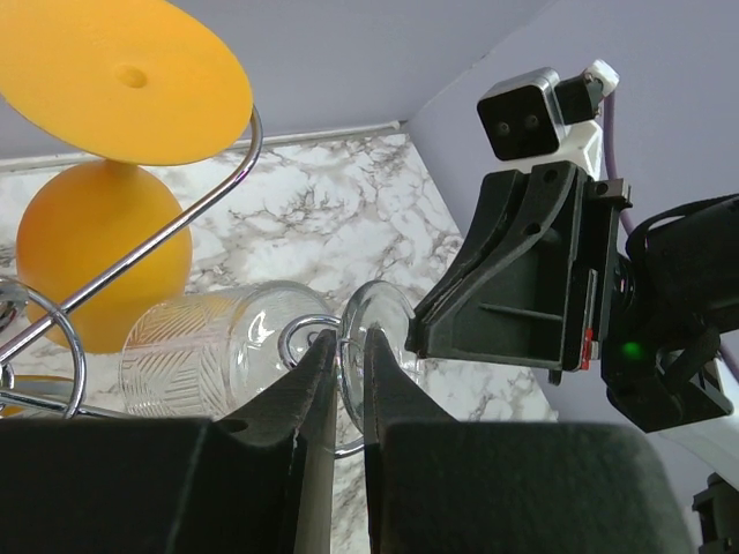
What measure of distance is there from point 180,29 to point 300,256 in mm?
455

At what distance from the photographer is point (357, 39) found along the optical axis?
0.534 meters

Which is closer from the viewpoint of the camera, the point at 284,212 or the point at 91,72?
the point at 91,72

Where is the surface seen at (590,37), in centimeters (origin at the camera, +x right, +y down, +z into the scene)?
(33.5, -37.8, 68.9)

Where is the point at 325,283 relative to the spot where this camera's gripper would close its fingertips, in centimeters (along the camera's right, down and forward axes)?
(-5.9, -1.8, 47.2)

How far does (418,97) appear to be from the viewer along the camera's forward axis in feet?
2.761

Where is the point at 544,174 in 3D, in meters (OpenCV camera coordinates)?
(0.084, -0.053, 0.221)

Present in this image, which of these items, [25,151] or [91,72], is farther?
[25,151]

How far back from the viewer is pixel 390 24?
53.9cm

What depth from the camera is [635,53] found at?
2.172ft

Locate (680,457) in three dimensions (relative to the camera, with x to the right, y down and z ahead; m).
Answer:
(0.556, 0.317, 0.809)

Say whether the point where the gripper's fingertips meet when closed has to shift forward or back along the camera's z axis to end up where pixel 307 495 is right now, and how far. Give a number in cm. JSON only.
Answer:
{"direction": "back", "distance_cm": 7.0}

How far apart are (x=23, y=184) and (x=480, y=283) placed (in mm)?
449

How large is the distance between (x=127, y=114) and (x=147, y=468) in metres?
0.146

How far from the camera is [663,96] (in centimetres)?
65.8

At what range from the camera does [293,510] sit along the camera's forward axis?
0.066 meters

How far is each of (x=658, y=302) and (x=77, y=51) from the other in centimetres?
30.1

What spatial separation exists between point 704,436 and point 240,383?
0.325 meters

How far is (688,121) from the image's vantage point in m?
0.649

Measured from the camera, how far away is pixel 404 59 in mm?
655

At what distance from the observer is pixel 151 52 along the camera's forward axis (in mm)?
154

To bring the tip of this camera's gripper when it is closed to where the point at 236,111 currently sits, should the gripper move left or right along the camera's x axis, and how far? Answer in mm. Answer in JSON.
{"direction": "left", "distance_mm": 40}

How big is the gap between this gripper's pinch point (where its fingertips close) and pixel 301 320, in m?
0.030

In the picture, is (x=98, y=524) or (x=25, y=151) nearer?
(x=98, y=524)

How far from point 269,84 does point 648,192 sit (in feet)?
1.948

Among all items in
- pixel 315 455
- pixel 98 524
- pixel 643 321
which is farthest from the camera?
pixel 643 321

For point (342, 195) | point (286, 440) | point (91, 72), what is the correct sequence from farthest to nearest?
point (342, 195)
point (91, 72)
point (286, 440)
